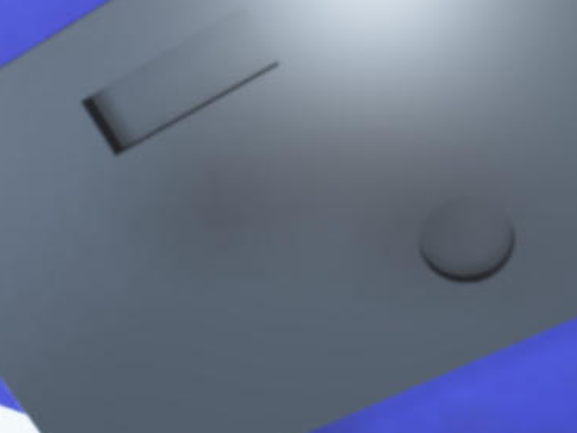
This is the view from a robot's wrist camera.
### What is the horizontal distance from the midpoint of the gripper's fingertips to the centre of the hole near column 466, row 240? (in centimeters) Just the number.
4

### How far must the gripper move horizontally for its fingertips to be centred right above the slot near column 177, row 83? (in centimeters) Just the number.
6

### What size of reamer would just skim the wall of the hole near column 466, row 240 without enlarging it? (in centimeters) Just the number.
2

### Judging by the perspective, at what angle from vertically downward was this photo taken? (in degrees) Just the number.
22

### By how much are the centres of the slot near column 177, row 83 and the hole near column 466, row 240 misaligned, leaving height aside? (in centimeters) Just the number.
6

